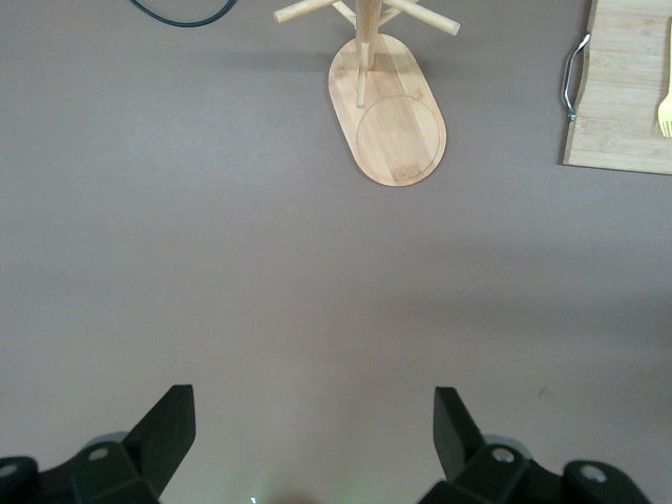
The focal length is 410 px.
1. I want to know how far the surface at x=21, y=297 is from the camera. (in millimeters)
650 mm
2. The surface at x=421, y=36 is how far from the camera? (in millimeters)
573 mm
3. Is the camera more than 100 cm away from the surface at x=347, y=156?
No
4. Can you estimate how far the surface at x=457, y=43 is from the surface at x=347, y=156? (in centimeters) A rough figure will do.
22 cm
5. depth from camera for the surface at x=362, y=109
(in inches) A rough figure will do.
23 in
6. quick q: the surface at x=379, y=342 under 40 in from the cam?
Yes
